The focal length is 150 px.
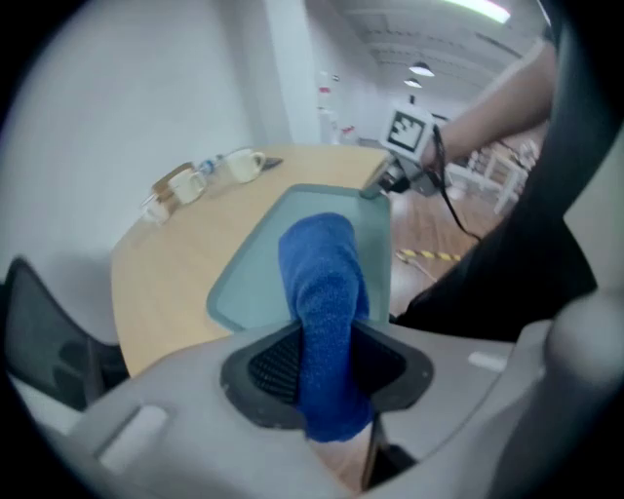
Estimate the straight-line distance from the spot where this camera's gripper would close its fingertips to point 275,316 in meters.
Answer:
0.09

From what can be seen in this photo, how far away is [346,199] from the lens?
0.31 metres

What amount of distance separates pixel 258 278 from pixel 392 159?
28.6cm

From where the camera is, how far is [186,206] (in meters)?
0.39

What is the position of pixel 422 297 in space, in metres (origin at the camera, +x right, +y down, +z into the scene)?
(0.300, 0.144, 0.349)

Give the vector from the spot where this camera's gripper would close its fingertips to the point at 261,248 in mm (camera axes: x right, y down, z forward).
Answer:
(-102, -52, 131)

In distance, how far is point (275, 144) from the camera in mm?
723

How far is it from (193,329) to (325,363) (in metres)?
0.20

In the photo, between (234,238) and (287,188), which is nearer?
(234,238)

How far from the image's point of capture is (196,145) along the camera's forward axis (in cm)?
58.6

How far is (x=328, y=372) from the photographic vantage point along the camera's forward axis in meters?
0.08

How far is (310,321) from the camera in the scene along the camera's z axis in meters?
0.10

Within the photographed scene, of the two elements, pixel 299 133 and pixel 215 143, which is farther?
pixel 299 133

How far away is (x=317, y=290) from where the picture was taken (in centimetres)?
9.5

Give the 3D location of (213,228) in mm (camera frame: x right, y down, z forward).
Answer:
(-238, -43, 293)

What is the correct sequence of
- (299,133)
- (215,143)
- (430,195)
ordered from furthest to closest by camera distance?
1. (299,133)
2. (215,143)
3. (430,195)

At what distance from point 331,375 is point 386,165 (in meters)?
0.30

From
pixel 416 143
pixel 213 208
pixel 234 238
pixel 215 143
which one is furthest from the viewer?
pixel 215 143

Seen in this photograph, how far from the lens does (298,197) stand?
0.33 metres

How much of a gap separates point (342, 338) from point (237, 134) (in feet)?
3.99

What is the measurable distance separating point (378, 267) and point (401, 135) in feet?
0.65

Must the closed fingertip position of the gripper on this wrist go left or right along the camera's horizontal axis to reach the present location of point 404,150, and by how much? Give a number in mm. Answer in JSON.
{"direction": "right", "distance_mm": 120}

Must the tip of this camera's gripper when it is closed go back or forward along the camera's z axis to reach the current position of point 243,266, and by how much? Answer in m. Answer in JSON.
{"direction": "forward", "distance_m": 0.108}

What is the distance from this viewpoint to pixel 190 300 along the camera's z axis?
0.605 feet

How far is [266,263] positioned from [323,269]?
14.9 centimetres

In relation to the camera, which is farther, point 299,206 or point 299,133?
point 299,133

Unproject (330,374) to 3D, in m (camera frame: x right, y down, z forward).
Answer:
(0.009, 0.091, 0.084)
